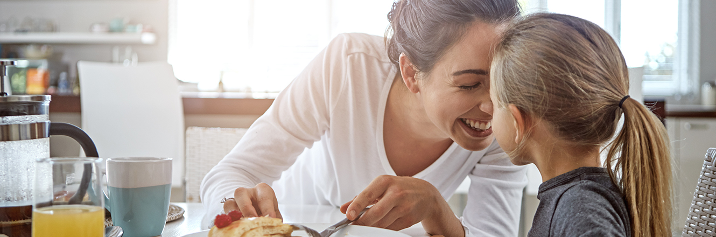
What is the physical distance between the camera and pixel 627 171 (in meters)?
0.58

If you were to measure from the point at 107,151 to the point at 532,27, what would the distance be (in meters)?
2.04

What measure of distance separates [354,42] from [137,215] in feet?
2.20

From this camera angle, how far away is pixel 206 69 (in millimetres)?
4375

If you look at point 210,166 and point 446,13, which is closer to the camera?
point 446,13

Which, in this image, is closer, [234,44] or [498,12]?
[498,12]

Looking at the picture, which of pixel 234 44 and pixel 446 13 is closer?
pixel 446 13

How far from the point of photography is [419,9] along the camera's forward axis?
1020 mm

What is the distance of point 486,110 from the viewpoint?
2.81ft

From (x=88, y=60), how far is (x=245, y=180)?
4.12 meters

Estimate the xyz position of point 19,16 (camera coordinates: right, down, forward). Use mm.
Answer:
(-3048, -913, 4508)

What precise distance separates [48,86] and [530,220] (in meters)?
3.91

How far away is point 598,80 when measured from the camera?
0.61 meters

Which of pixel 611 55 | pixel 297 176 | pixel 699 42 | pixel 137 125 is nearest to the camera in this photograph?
pixel 611 55

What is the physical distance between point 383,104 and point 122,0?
13.0ft

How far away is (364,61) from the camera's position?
3.88 feet

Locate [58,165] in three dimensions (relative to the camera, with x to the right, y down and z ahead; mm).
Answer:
(-269, 42, 450)

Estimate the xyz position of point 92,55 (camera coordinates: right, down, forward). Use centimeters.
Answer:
(-236, -56, 445)

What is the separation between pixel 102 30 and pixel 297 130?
12.3ft

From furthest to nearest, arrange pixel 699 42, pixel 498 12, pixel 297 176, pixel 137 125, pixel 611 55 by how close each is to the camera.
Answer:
pixel 699 42 > pixel 137 125 > pixel 297 176 > pixel 498 12 > pixel 611 55

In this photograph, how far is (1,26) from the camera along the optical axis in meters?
4.42

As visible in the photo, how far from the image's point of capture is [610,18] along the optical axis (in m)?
4.14

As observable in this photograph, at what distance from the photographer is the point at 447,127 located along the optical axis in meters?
0.96
